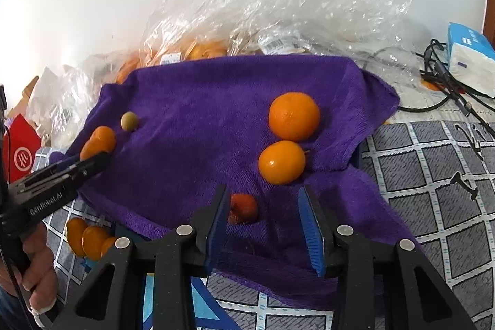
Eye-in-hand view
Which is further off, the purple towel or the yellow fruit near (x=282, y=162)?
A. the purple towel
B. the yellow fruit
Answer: A
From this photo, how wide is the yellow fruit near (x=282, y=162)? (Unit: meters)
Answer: 0.033 m
